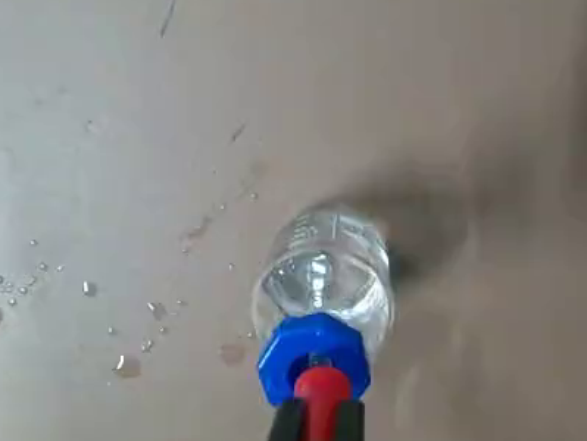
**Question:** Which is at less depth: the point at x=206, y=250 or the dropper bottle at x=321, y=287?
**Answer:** The dropper bottle at x=321, y=287.

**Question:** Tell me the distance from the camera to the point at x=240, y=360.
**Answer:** Roughly 301 millimetres.

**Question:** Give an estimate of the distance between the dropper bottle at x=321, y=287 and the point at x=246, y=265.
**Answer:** Roughly 88 millimetres.

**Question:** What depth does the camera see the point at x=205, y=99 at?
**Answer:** Roughly 262 millimetres.

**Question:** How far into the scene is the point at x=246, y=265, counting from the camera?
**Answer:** Roughly 285 millimetres.

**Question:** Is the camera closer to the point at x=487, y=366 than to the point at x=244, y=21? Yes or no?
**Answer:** No.

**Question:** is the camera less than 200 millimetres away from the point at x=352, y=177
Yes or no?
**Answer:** No.

